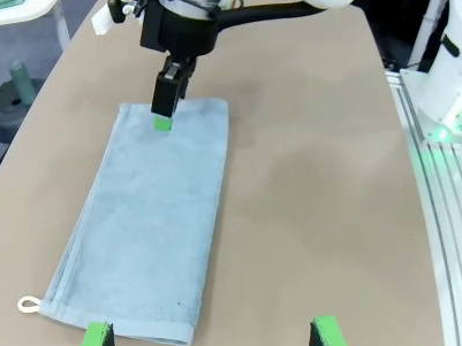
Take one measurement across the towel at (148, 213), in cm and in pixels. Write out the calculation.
Real span ≈ 17.0 cm
Opposite edges: (85, 200), (214, 227)
Span in pixels = sqrt((214 - 85)^2 + (227 - 200)^2) = 132 px
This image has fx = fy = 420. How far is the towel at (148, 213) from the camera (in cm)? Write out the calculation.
Depth = focal length * real span / span in pixels = 420 * 17.0 / 132 = 54.1 cm
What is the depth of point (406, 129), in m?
0.788
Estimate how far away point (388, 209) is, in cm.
51.1
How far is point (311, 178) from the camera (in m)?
0.539
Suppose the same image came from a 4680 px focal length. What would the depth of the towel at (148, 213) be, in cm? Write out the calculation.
Depth = focal length * real span / span in pixels = 4680 * 17.0 / 132 = 602.7 cm
